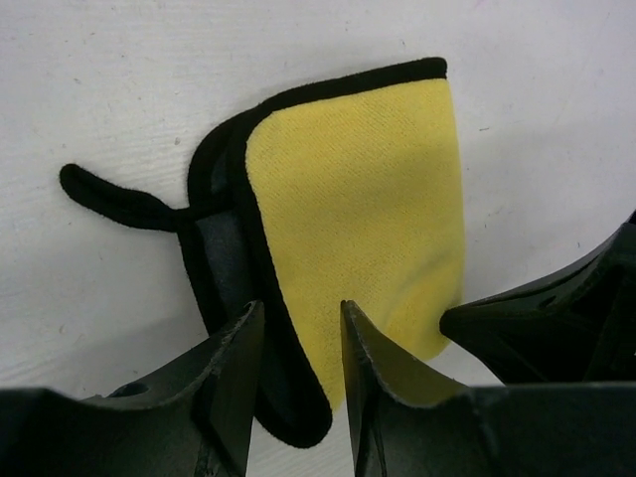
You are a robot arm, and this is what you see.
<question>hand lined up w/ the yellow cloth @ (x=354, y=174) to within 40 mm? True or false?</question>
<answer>true</answer>
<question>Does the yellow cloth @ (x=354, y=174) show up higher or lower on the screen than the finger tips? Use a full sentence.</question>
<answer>In the picture, the yellow cloth @ (x=354, y=174) appears higher than the finger tips.</answer>
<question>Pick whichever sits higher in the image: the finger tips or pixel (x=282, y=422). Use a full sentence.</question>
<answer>The finger tips are higher in the image.</answer>
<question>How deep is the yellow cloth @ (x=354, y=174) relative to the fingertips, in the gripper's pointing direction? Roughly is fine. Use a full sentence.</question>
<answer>The yellow cloth @ (x=354, y=174) lies ahead of the gripper tips, along the gripper axis, by 8 cm.</answer>
